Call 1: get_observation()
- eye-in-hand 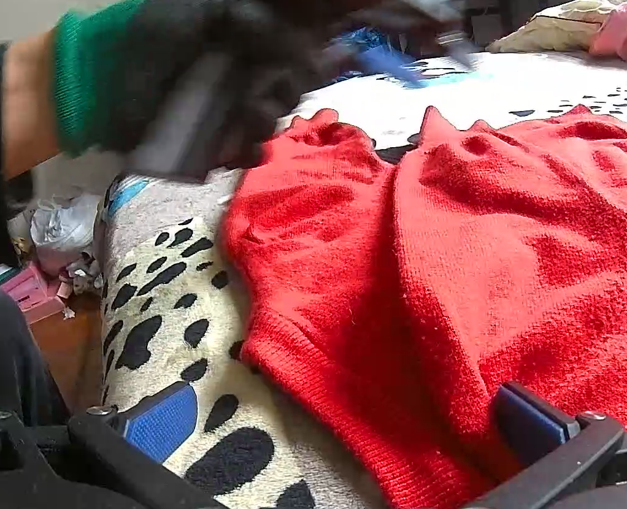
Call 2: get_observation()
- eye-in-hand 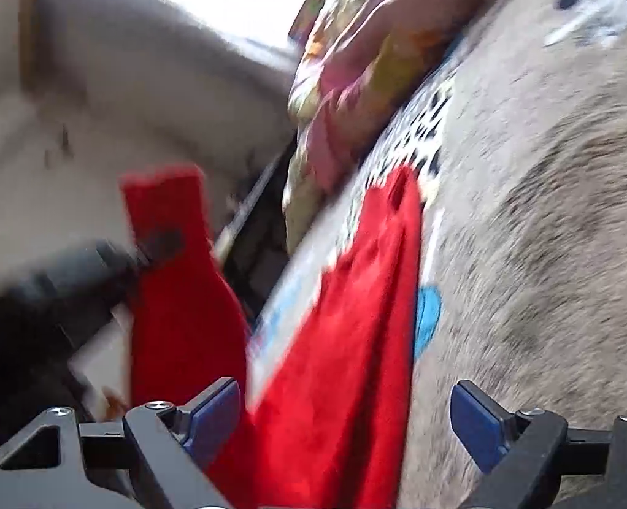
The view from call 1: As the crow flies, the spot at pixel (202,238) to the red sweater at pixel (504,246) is 0.22 m.
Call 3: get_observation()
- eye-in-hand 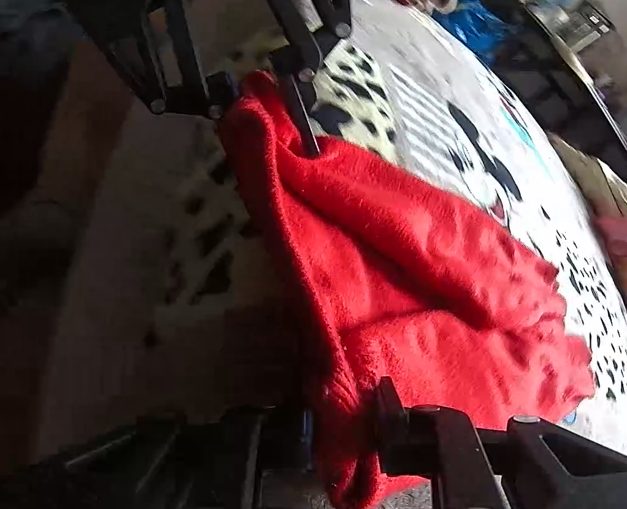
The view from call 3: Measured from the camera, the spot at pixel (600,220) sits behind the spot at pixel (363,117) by 0.57 m.
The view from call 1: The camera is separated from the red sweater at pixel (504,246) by 0.20 m.
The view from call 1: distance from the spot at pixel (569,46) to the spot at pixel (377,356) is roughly 0.95 m
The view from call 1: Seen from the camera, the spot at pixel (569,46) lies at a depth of 0.80 m.
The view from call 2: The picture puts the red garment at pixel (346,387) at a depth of 0.25 m.
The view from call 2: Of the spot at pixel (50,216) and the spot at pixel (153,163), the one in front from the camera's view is the spot at pixel (50,216).
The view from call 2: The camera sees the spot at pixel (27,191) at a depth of 2.08 m.
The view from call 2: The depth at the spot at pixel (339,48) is 0.86 m.
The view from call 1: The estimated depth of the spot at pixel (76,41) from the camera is 0.18 m.
